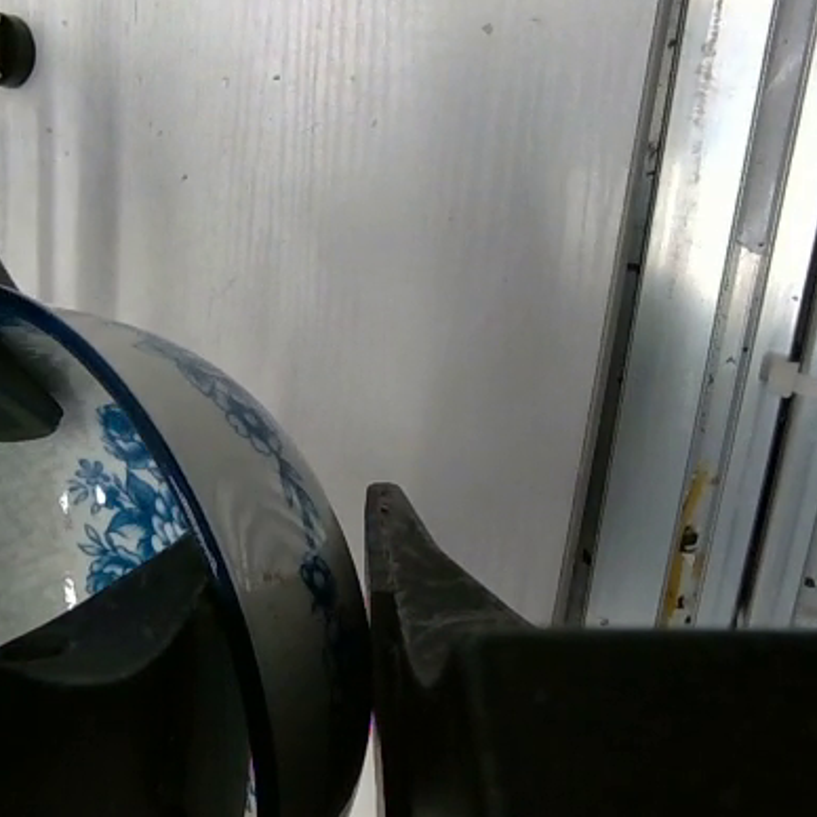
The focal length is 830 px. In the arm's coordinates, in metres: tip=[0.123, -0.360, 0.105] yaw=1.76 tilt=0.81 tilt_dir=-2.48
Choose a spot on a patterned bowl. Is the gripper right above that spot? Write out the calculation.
Patterned bowl: pixel (165, 451)
Spot straight below the gripper: (476, 412)
Offset right in the image ≈ 0.007 m (as if seen from straight overhead; perspective puts the point's pixel left of the landing spot)
Offset up in the image ≈ 0.021 m (as if seen from straight overhead; perspective puts the point's pixel below the landing spot)
Image right, in the arm's axes = (cos(yaw), sin(yaw)) = (cos(1.76), sin(1.76)) = (-0.188, 0.982)
Image up, in the arm's axes = (-sin(yaw), cos(yaw)) = (-0.982, -0.188)
Move = offset right × image right + offset up × image up = 0.007 × (-0.188, 0.982) + 0.021 × (-0.982, -0.188) = (-0.022, 0.003) m
New position = tip + move = (0.123, -0.360) + (-0.022, 0.003) = (0.101, -0.357) m
Length of the move = √((-0.022)² + 0.003²) = 0.022 m
Lined up (within 0.02 m)? 0.022 ≥ 0.02, so no
